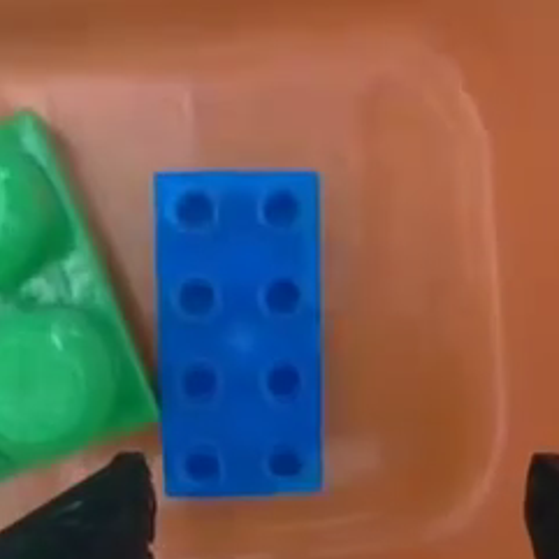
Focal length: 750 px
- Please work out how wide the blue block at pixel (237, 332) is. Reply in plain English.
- Just about 2.8 cm.
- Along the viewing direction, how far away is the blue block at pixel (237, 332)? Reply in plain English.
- Depth: 12.9 cm.
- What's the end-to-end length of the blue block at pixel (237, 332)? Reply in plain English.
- 5.5 cm or so.
